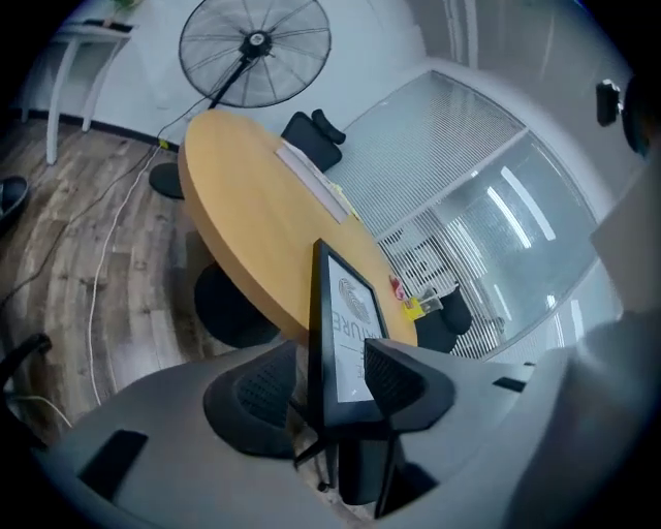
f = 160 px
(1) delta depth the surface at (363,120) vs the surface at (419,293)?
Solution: 61.9 cm
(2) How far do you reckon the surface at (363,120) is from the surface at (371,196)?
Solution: 84.3 cm
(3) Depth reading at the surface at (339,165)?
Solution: 123.4 cm
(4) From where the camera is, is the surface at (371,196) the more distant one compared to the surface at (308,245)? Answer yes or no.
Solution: yes
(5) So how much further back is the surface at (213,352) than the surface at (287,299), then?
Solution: 41.2 cm
